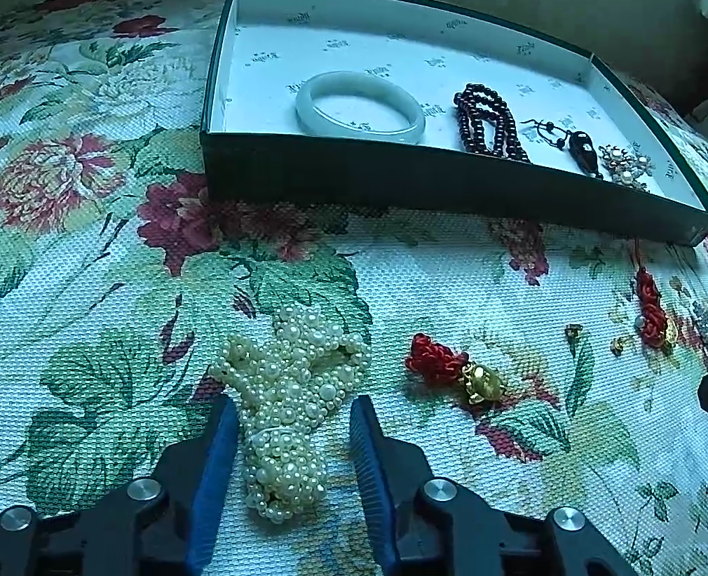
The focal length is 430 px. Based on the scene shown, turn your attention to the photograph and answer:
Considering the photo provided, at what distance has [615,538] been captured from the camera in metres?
0.126

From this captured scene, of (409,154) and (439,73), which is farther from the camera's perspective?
(439,73)

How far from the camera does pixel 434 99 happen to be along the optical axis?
253 mm

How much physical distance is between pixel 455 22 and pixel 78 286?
338 millimetres

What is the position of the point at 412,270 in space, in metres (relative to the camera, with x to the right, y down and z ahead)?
(0.024, -0.007, 0.173)

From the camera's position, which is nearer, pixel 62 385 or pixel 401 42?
pixel 62 385

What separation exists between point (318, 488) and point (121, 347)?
7.9cm

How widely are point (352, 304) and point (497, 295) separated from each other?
64mm

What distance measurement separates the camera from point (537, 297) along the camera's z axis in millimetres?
181

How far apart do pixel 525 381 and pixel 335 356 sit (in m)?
0.076

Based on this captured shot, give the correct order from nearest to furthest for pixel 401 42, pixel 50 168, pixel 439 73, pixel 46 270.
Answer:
pixel 46 270
pixel 50 168
pixel 439 73
pixel 401 42

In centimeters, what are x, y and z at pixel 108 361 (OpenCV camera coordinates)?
(-8.0, 2.4, 12.4)

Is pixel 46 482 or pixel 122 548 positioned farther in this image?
pixel 46 482

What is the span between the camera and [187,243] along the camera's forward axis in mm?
157

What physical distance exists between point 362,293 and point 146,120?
5.72 inches

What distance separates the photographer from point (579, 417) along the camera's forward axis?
152 millimetres

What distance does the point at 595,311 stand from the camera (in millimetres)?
186

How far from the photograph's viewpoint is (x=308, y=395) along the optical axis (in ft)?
0.425

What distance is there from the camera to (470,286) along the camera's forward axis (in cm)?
17.5

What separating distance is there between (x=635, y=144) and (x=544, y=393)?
10.94 inches

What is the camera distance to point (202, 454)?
0.085 meters

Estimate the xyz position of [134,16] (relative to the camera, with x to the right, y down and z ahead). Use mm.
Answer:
(-195, -260, 308)

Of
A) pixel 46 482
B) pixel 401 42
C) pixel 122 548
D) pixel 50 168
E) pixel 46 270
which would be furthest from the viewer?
pixel 401 42
